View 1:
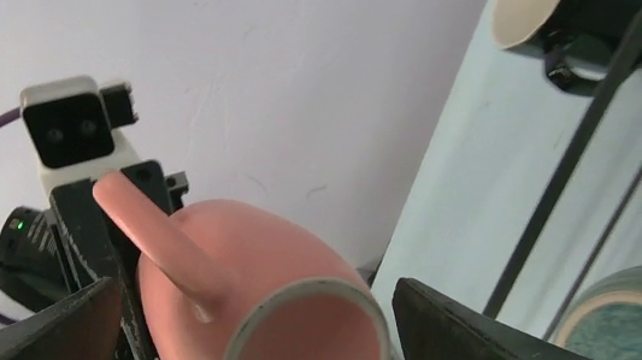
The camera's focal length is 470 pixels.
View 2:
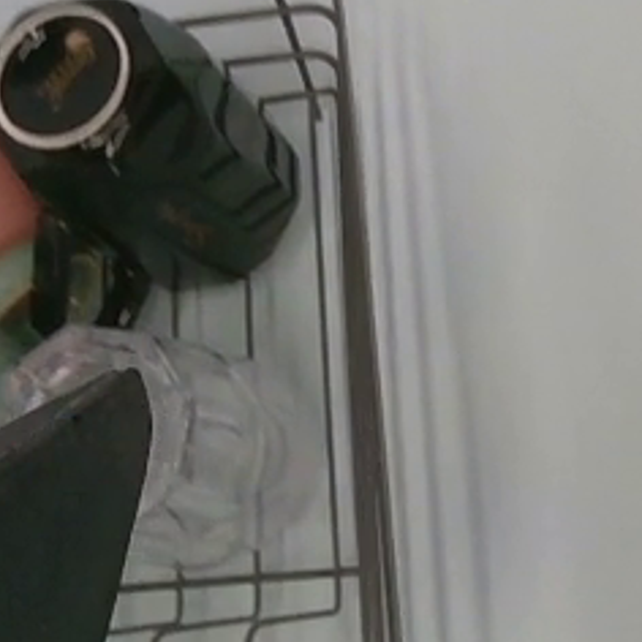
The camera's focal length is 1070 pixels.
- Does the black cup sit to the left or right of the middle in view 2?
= left
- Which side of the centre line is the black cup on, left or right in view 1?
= right
